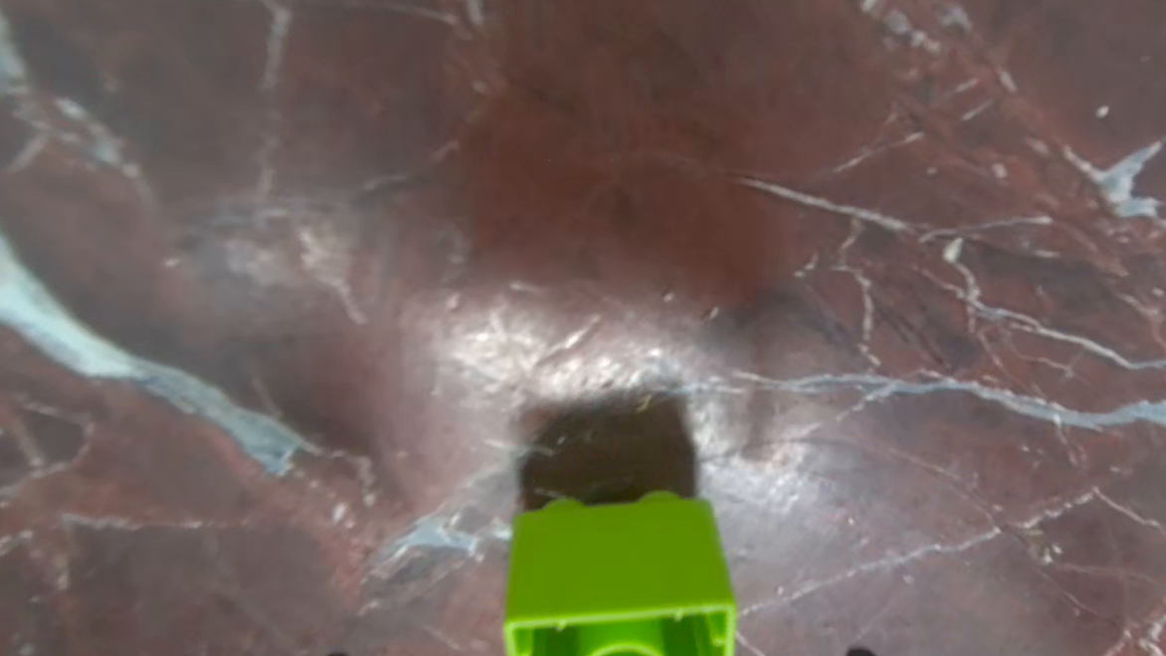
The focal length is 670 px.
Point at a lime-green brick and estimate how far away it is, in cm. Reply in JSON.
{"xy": [620, 603], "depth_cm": 9.2}
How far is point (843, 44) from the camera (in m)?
0.082
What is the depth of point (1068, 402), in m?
0.108
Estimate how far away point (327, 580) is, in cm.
11.9
